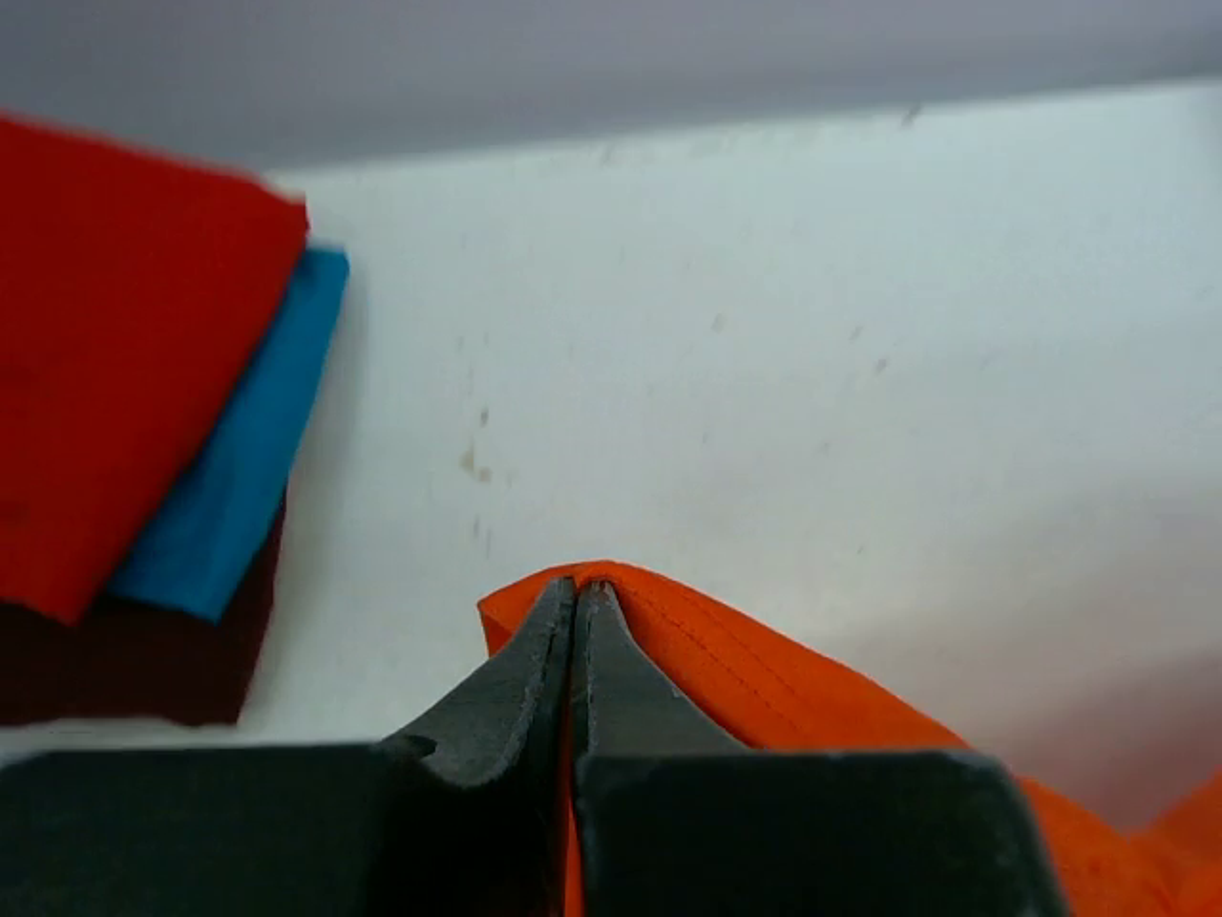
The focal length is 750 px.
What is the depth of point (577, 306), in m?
0.487
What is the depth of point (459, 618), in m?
0.411
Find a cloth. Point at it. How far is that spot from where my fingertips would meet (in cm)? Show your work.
Where the fingertips would meet: pixel (582, 587), depth ~ 14.8 cm
Cloth: pixel (188, 558), depth ~ 34.7 cm
Ahead = object depth - fingertip depth = 34.7 - 14.8 = 19.9 cm
Right of the fingertips ~ -19.6 cm
Down from the fingertips ~ 2.0 cm
Straight-line distance = sqrt(ahead**2 + right**2 + down**2) = sqrt(19.9**2 + (-19.6)**2 + 2.0**2) = 28.0 cm
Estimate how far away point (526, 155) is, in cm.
53.0
